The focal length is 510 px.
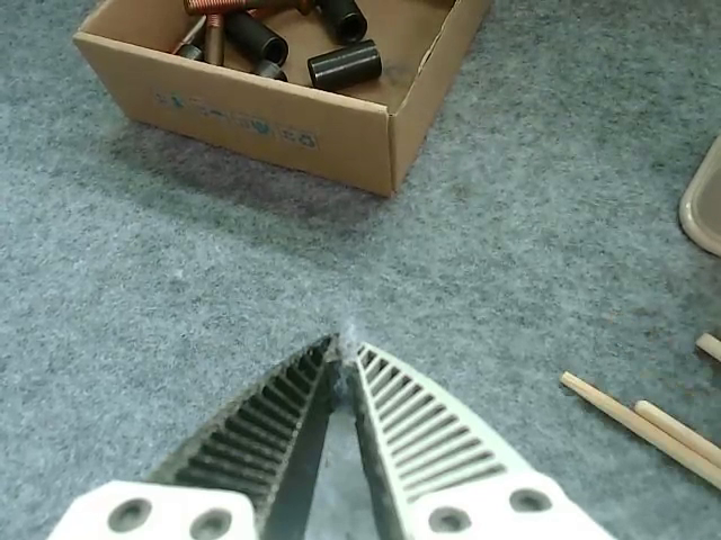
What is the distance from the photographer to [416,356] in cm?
19.4

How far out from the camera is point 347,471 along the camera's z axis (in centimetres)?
17.5

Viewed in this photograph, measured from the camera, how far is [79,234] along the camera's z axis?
0.23 meters

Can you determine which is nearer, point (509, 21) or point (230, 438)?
point (230, 438)

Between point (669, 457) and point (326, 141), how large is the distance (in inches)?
6.77

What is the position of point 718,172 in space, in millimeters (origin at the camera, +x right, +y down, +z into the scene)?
(142, -37, 202)

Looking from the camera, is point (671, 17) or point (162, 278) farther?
point (671, 17)

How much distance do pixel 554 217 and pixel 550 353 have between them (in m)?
0.06

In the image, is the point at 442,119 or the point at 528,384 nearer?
the point at 528,384

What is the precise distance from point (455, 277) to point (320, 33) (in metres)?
0.17

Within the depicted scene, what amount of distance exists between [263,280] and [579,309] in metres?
0.13

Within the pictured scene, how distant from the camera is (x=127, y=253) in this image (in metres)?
0.23

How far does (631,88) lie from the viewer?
0.835 feet

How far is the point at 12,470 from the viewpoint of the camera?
0.18 metres

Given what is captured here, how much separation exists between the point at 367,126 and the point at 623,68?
15.5 cm

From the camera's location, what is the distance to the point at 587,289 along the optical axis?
0.669ft

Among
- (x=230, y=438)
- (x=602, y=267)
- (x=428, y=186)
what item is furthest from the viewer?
(x=428, y=186)

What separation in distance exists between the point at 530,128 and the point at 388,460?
0.657 ft

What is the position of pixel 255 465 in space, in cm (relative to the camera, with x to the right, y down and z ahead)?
(-1.8, 3.5, 9.0)

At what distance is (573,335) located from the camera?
195mm

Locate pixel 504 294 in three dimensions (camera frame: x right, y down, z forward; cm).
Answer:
(5.8, 1.1, 20.5)

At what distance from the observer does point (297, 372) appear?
121 mm

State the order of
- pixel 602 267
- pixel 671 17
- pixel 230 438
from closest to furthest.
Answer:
pixel 230 438 → pixel 602 267 → pixel 671 17
